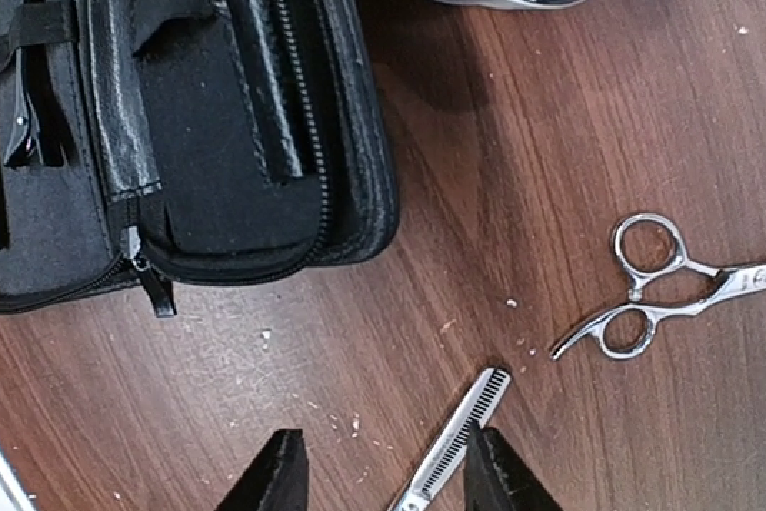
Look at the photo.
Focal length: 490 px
A crop window starts centred on the image; to move it farther from the black case located at (146, 16), should it slide left or right?
(A) left
(B) right
Answer: B
Suppose a half-photo thumbnail must include the small silver scissors located at (733, 281). Which half, right or left, should it show?
(A) left
(B) right
Answer: B
Should a stitched panorama frame go on the left or right edge to reveal more space on the small silver scissors located at (733, 281)'s side of the gripper?
(A) left
(B) right
Answer: B
